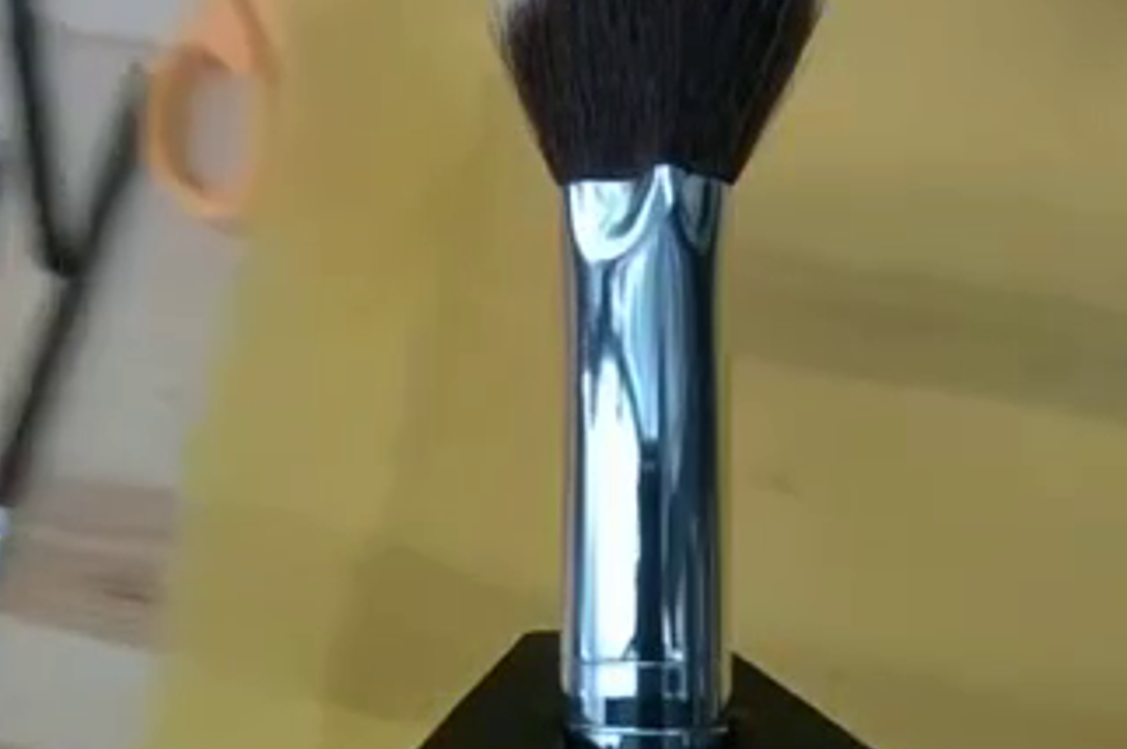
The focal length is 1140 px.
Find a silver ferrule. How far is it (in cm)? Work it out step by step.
Position in the image: (642, 495)
Edges: (565, 484), (722, 484)
Span in pixels = 722 - 565 = 157 px
Actual span ≈ 1.2 cm
Distance from the camera = focal length · actual span / span in pixels = 1140 · 1.2 / 157 = 8.7 cm
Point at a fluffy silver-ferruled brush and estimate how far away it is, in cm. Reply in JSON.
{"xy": [659, 19], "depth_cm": 8.2}
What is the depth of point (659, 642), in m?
0.082
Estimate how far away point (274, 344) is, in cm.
23.7
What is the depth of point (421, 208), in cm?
22.1
